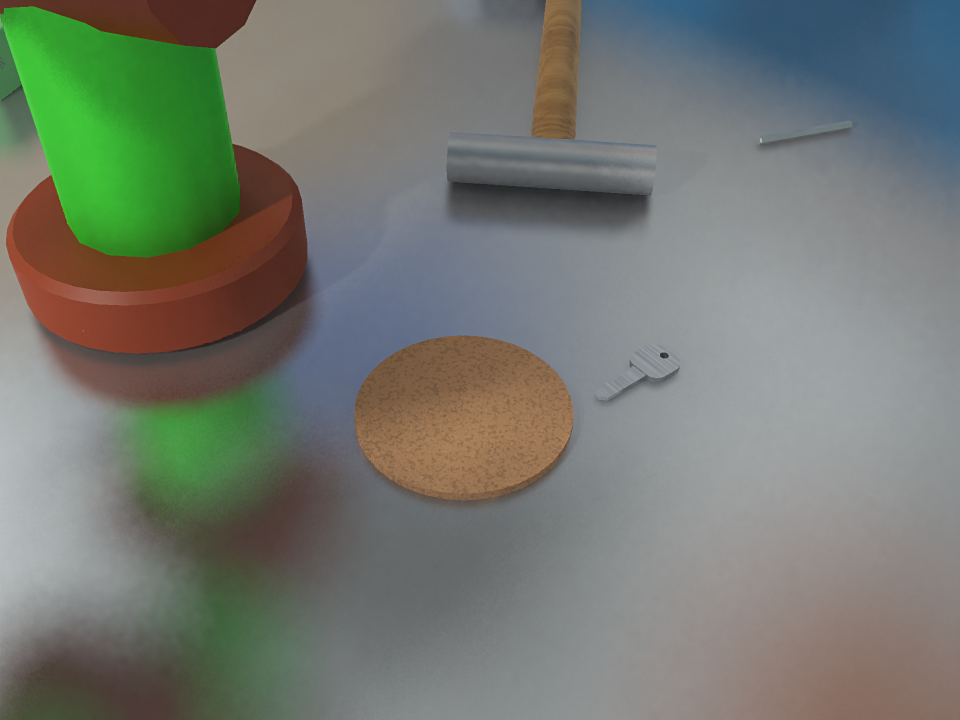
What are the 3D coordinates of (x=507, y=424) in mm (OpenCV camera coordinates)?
(11, 26, 394)

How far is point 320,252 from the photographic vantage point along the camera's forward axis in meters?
0.483

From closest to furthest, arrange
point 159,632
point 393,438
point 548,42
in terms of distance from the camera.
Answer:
point 159,632, point 393,438, point 548,42

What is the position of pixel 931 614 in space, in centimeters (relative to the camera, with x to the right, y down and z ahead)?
(15.7, 8.9, 33.7)

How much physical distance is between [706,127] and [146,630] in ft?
1.391

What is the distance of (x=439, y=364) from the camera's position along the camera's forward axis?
420mm

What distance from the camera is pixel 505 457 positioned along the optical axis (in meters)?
0.381

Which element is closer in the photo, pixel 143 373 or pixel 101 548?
pixel 101 548

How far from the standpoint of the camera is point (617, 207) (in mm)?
517

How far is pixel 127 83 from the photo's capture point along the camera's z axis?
0.368 metres

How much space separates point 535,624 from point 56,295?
242 millimetres

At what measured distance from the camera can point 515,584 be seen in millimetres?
343

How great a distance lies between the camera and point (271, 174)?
47.1 cm

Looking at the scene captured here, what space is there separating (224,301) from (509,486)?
0.493ft

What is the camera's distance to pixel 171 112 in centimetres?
38.5

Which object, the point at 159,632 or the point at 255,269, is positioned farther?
the point at 255,269

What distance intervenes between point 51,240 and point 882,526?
1.199 ft
